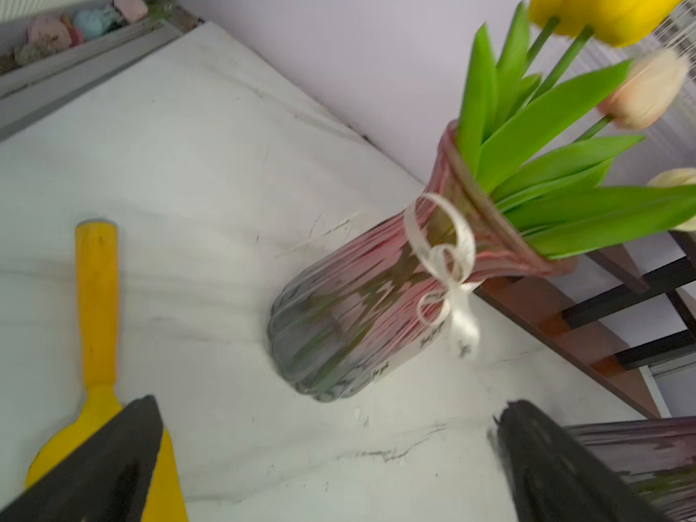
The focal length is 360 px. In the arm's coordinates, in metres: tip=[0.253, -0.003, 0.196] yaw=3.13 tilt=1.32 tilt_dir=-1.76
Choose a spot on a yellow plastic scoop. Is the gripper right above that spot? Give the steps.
Yellow plastic scoop: pixel (97, 285)
Where the gripper would land: (163, 513)
Error right in the image ≈ -0.078 m
Error up in the image ≈ 0.104 m
Image right, in the arm's axes = (cos(yaw), sin(yaw)) = (cos(3.13), sin(3.13)) = (-1.000, 0.012)
Image up, in the arm's axes = (-sin(yaw), cos(yaw)) = (-0.012, -1.000)
Move = error right × image right + error up × image up = -0.078 × (-1.000, 0.012) + 0.104 × (-0.012, -1.000) = (0.077, -0.105) m
New position = tip + move = (0.253, -0.003) + (0.077, -0.105) = (0.330, -0.108) m
Length of the move = √(0.077² + (-0.105)²) = 0.130 m
Lined up (within 0.02 m)? 0.130 ≥ 0.02, so no
